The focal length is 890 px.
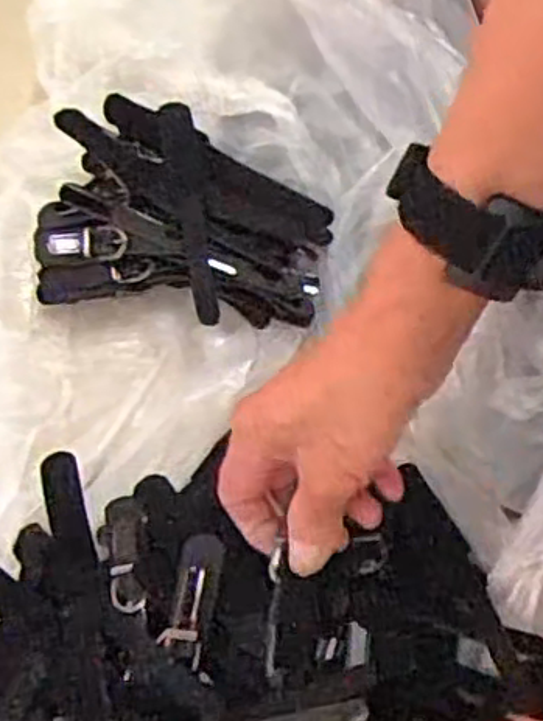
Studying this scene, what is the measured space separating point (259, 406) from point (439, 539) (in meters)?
0.107

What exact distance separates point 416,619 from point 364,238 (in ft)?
0.620

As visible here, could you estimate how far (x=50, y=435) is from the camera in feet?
1.461

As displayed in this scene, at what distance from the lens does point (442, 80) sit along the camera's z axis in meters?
0.365

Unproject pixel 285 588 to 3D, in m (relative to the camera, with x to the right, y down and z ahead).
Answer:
(0.007, 0.098, 0.387)

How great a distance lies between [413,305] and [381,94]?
12.5 cm

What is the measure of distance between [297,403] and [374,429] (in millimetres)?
32

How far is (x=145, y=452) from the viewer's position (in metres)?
0.442

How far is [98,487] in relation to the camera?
0.436m

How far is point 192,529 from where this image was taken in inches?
15.75

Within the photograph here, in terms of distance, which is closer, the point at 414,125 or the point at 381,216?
the point at 414,125

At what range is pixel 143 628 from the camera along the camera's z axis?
15.46 inches

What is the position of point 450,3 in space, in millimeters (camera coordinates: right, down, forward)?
(79, -158, 383)

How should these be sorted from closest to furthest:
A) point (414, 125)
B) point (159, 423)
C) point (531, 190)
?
point (531, 190) < point (414, 125) < point (159, 423)

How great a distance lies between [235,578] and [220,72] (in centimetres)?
25.6

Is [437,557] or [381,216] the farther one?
[381,216]

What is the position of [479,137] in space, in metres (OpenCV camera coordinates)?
(0.068, -0.072, 0.280)

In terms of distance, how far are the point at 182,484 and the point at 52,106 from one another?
22.2 cm

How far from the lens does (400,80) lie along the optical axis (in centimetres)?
37.2

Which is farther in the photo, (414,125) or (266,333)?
(266,333)

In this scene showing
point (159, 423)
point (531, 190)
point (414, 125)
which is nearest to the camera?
point (531, 190)

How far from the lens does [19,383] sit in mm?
471

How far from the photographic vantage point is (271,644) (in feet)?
1.241
